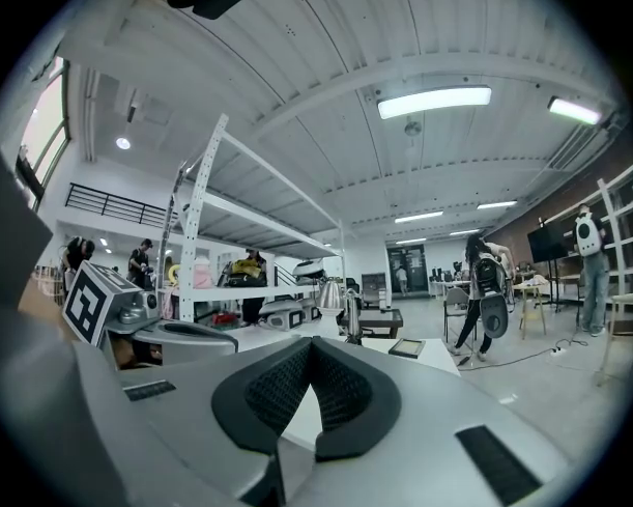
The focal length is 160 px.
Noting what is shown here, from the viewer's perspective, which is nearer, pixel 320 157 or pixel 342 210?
pixel 320 157

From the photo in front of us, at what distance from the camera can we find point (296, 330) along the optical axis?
4.140 feet

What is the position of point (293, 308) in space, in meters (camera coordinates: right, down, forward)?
(-0.205, 0.497, 1.354)

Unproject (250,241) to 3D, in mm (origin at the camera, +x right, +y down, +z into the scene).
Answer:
(-602, -115, 1349)

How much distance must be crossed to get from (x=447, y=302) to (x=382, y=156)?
256.0 centimetres

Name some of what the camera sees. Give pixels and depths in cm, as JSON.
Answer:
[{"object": "lamp", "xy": [331, 297], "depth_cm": 31.3}, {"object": "tablet-like dark slab", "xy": [407, 347], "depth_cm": 51.4}]

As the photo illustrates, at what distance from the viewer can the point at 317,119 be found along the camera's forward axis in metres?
1.552

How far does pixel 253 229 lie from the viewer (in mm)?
1083

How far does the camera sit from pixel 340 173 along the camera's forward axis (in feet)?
8.560

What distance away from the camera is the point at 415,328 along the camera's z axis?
2677mm

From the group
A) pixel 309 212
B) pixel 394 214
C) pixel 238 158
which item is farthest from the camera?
pixel 394 214

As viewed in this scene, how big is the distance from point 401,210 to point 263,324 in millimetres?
4414

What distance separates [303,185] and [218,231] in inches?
76.88

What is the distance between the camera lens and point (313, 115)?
1495 millimetres

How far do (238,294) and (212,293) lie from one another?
0.462 ft

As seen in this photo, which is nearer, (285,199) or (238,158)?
(238,158)

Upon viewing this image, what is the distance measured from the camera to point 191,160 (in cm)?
81.8

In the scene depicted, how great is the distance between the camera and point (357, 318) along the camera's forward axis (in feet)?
1.545
